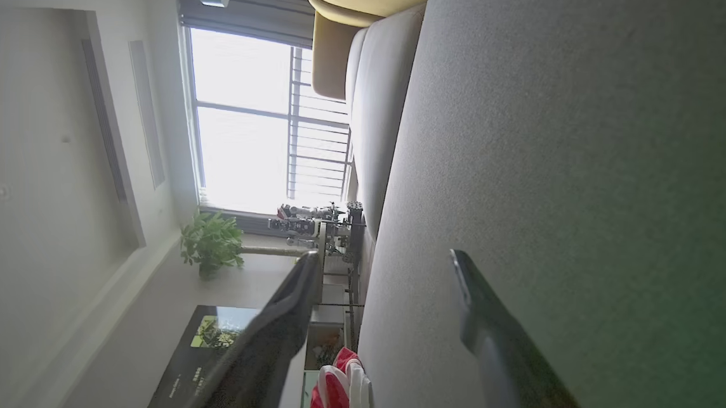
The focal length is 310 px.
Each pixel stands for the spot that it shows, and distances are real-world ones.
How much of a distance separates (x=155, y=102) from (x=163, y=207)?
122.0 cm

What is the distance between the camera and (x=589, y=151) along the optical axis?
0.126 m

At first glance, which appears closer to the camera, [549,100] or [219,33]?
[549,100]

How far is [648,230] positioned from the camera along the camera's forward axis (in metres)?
0.102

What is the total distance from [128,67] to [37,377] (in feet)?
8.976

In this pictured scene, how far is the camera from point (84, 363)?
2.277m

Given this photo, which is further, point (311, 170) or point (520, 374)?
point (311, 170)

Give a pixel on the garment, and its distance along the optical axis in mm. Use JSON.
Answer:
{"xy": [337, 399], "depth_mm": 480}

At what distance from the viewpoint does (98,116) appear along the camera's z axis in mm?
2899

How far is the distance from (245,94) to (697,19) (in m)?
4.431

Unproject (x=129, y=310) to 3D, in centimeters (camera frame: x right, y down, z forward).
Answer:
(-232.9, 106.7, 309.1)

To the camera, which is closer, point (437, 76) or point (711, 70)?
point (711, 70)

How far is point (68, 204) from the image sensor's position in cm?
256.6

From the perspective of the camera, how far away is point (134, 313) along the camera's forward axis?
308.9 centimetres

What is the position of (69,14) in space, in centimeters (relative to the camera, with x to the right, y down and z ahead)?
(-223.5, -144.5, 248.5)

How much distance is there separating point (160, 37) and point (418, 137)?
13.695 feet

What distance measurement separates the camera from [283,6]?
3.452 meters

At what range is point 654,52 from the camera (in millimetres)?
105
